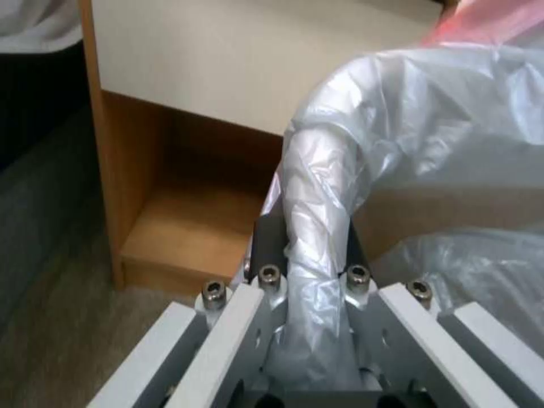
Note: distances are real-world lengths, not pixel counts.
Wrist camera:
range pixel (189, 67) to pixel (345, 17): 173 millimetres
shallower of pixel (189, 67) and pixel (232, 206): Pixel (189, 67)
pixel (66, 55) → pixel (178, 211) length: 249 millimetres
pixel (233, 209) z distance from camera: 564 millimetres
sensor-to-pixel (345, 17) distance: 284 millimetres
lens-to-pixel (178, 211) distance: 528 millimetres
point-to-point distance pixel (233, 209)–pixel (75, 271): 288 millimetres
